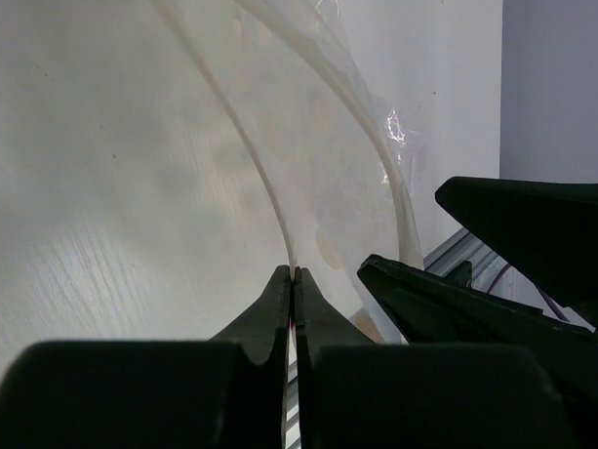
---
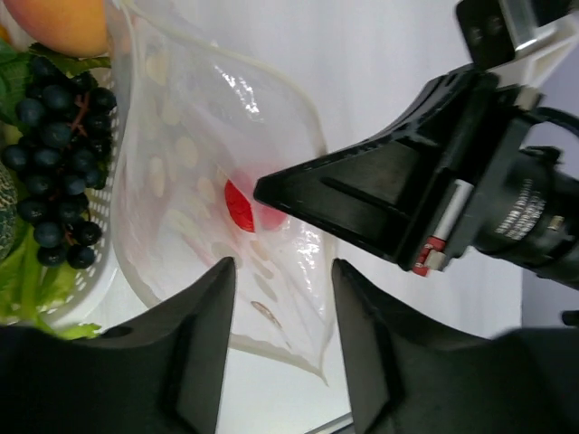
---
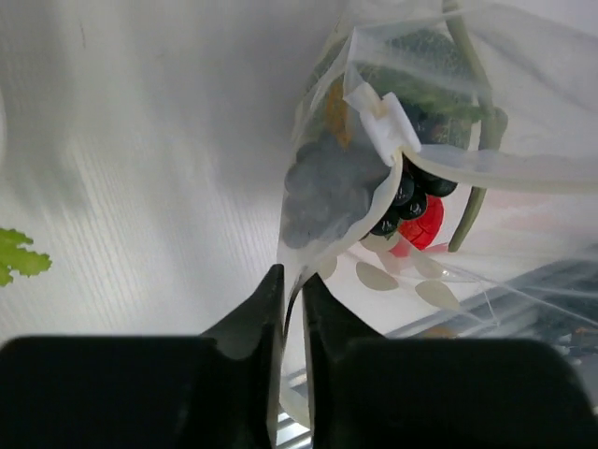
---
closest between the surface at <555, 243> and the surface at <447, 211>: The surface at <447, 211>
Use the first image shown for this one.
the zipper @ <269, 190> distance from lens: 29.4 centimeters
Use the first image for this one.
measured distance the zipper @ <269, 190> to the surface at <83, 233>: 13.2 centimeters
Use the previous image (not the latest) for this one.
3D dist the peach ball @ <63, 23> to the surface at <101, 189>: 11.6 centimeters
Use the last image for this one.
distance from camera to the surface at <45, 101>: 23.1 centimeters
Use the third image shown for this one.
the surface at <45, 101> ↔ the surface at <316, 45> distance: 19.4 centimeters
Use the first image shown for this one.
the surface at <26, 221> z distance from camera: 19.0 centimeters
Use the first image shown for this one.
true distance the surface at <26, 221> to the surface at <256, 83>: 16.7 centimeters
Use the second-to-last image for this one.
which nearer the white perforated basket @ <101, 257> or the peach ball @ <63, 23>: The peach ball
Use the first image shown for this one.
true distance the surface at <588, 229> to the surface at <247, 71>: 22.2 centimeters
